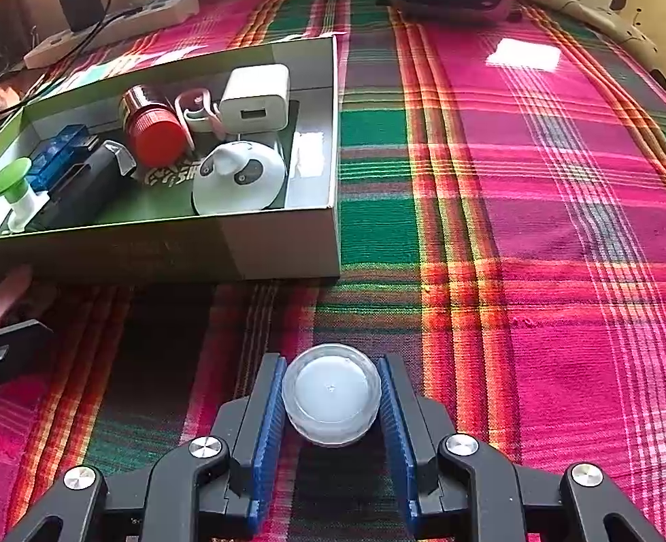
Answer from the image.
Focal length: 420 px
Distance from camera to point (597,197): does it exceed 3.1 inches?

Yep

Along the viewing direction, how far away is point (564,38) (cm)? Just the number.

29.6

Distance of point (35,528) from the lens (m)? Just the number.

0.049

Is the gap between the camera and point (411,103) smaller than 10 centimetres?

Nope

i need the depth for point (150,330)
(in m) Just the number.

0.150

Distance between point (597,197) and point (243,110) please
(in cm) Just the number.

17.7

